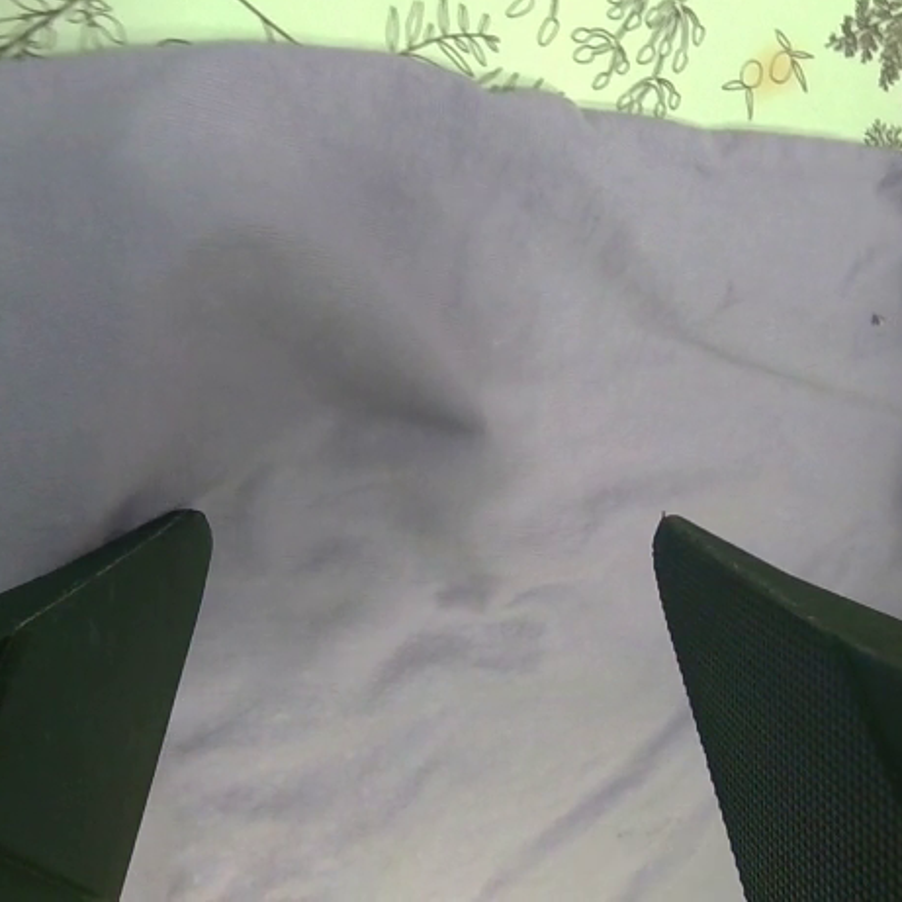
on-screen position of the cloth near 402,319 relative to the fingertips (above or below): above
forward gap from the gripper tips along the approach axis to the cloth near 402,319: 3.7 cm
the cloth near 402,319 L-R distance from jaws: 0.5 cm left
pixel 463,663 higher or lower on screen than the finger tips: lower
